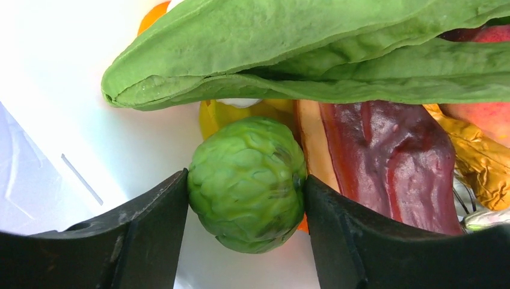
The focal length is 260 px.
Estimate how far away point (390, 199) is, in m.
0.145
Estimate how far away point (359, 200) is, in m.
0.147
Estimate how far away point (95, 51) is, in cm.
17.1
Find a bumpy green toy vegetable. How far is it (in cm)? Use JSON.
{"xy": [246, 176], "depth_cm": 11.5}
